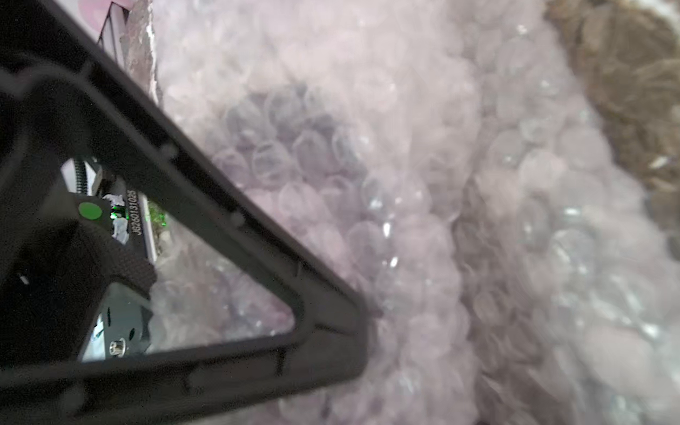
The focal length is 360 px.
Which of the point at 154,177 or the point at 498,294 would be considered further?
the point at 498,294

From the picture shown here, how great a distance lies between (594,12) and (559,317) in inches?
2.87

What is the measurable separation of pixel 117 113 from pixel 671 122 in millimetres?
112

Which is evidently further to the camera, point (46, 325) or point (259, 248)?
point (46, 325)

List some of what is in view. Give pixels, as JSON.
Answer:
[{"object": "bubble wrap roll", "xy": [367, 163]}]

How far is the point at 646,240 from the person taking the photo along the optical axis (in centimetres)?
8.4

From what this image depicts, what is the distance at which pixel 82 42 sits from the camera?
0.172 feet

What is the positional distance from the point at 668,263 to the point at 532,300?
0.028 m

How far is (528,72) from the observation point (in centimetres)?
10.7

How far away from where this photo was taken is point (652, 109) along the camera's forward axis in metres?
0.087

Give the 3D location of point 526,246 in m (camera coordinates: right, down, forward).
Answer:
(0.049, 0.009, 0.099)

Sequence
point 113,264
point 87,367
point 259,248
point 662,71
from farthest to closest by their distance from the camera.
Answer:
point 113,264 → point 662,71 → point 259,248 → point 87,367

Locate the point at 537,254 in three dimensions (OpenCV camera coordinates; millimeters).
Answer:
(51, 10, 97)

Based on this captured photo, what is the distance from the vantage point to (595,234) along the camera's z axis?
0.090 m

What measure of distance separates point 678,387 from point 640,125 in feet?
0.175

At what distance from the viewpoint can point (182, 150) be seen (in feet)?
0.203

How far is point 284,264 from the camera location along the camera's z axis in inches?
2.75

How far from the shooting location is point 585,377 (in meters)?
0.086
